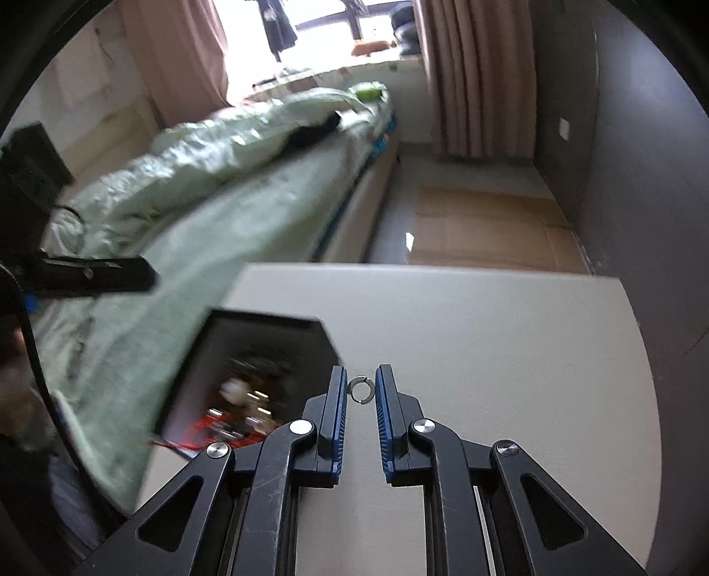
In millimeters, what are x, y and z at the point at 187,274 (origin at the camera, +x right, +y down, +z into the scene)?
(-250, -45, 342)

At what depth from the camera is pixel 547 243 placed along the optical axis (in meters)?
0.807

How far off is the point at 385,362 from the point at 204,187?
614 millimetres

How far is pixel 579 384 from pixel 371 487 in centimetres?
16.8

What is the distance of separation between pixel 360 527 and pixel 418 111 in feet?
5.460

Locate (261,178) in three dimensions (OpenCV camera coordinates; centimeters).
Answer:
(-20.9, -27.4, 52.1)

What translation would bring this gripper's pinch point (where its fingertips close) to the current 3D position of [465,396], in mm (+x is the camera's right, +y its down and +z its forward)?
(74, 28, 44)

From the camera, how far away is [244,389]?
0.172m

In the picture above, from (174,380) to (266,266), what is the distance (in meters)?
0.179

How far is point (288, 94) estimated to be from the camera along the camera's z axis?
4.130 ft

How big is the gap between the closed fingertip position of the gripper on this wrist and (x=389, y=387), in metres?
0.027

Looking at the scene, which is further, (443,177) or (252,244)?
(443,177)

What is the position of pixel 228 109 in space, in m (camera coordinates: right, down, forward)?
(-0.798, -1.202, 1.217)

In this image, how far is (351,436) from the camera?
6.83 inches

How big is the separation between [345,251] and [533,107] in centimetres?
128.3

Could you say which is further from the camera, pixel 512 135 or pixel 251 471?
pixel 512 135

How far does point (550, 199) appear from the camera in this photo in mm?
968

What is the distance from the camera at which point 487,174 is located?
1169 mm

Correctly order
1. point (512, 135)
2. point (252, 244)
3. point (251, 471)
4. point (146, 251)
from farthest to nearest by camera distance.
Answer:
point (512, 135)
point (146, 251)
point (252, 244)
point (251, 471)

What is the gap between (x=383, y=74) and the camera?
42.45 inches

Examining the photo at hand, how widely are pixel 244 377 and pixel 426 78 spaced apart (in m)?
1.579

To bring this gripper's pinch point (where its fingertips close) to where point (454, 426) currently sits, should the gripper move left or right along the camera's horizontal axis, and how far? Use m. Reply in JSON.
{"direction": "right", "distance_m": 0.064}

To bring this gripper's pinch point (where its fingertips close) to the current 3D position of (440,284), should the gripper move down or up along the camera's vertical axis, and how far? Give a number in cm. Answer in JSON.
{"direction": "up", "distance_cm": 5.6}

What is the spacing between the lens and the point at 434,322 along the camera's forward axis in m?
0.217

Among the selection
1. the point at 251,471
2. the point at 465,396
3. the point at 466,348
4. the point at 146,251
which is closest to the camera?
the point at 251,471

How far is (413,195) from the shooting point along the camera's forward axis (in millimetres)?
1148
